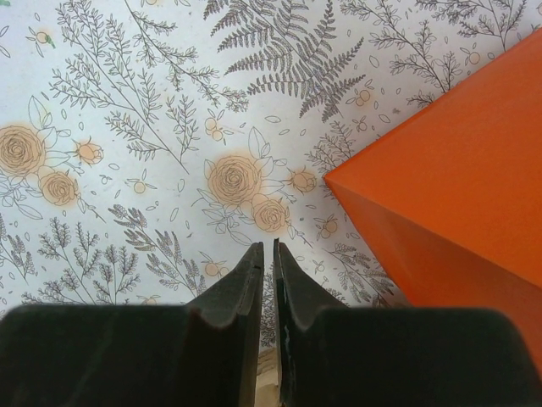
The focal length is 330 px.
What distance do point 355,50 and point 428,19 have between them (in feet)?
0.20

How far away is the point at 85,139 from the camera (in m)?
0.26

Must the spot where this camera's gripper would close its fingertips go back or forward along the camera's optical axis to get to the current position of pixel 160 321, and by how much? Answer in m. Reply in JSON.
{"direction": "back", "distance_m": 0.109}

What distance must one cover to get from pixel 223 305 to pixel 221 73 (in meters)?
0.22

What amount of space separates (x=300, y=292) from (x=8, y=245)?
28.7cm

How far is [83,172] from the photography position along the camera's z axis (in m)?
0.27

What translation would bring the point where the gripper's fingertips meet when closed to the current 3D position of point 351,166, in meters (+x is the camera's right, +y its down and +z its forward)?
(0.062, -0.050, 0.104)

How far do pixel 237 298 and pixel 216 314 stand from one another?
1.9cm

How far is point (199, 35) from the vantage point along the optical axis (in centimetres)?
25.4

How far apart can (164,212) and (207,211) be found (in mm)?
35

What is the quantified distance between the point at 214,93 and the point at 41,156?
14.7 centimetres

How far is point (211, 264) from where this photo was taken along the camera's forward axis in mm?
280

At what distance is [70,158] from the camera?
10.35 inches

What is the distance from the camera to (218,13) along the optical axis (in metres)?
0.25

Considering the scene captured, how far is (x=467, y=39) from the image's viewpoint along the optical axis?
26.3cm

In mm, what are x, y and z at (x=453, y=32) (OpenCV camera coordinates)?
(145, -139, 262)

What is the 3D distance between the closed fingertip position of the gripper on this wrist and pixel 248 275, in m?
0.04

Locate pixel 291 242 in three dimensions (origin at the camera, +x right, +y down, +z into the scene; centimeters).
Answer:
(1.7, 3.0, 28.1)

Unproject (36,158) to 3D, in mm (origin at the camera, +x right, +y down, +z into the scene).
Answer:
(-186, -38, 262)

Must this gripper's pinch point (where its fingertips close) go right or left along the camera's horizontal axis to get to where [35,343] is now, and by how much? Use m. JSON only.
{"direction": "left", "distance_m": 0.022}

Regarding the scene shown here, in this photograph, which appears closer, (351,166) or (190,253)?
(351,166)

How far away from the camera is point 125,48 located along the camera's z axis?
25.3 cm

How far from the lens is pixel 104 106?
0.847 ft
